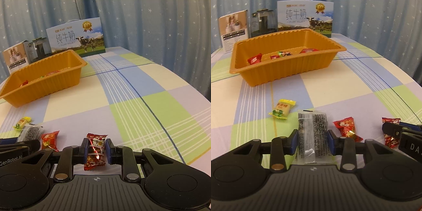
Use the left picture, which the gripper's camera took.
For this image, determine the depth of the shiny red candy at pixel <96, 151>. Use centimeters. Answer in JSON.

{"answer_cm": 12.6}

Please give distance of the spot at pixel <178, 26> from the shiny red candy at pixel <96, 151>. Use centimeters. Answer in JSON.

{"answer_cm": 99.5}

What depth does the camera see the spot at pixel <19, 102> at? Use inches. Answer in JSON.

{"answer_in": 11.2}

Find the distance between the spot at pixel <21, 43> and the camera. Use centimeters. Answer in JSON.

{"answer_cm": 44.8}

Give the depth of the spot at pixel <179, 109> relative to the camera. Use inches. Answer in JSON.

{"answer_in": 8.5}

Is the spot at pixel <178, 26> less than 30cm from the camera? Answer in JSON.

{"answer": false}

